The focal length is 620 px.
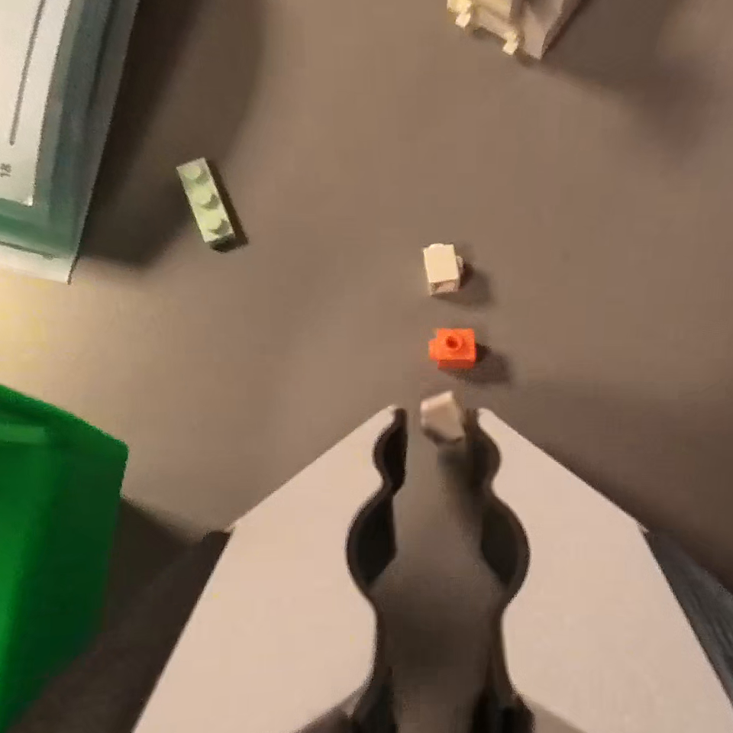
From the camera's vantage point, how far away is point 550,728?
6.0 cm

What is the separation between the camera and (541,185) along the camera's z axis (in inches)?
7.14

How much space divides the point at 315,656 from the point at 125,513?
10.7 centimetres

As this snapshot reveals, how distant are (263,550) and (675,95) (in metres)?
0.18

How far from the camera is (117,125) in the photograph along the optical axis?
199 mm

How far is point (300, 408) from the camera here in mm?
167

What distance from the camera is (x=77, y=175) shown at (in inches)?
7.33

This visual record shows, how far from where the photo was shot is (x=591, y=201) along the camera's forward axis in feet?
0.58

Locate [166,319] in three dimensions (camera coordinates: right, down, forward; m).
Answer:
(-0.052, -0.010, 0.179)

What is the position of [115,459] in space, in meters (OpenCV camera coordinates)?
(-0.052, 0.021, 0.136)

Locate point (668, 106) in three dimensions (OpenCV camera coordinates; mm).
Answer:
(89, -73, 185)

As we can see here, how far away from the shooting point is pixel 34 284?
0.609 feet

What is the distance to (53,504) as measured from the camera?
118mm

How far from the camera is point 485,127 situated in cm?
18.9
